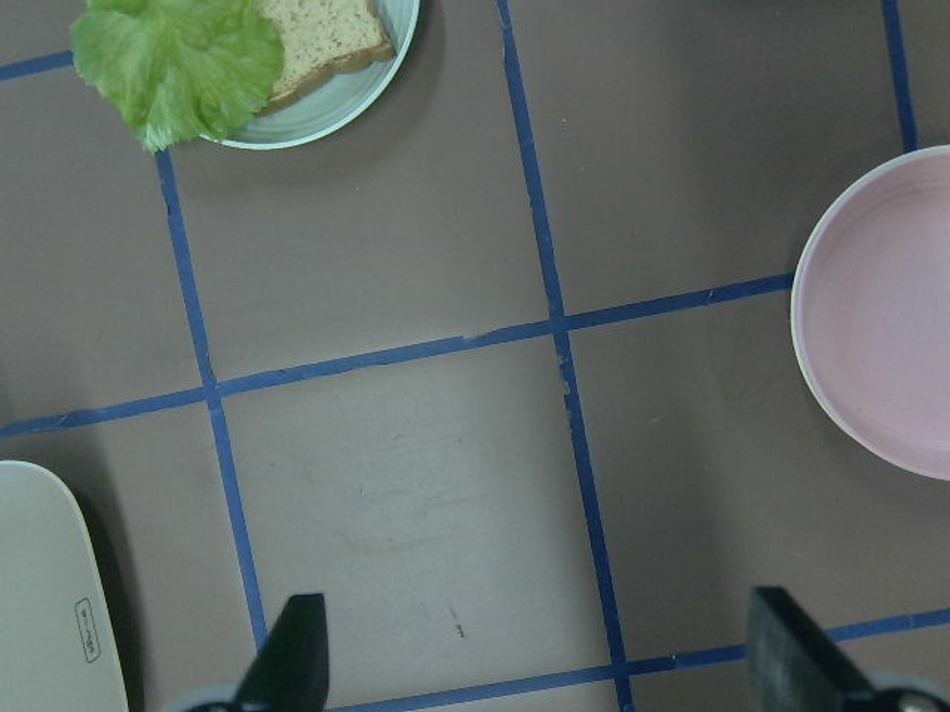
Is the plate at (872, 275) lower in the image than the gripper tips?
No.
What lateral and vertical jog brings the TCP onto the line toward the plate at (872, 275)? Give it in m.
Right: 0.236 metres / up: 0.079 metres.
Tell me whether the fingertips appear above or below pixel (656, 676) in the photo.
Above.
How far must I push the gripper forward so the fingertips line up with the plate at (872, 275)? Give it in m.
~0.291 metres.
